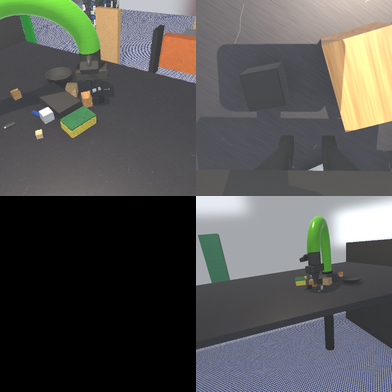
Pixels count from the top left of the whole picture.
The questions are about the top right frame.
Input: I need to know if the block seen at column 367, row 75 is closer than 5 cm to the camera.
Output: no
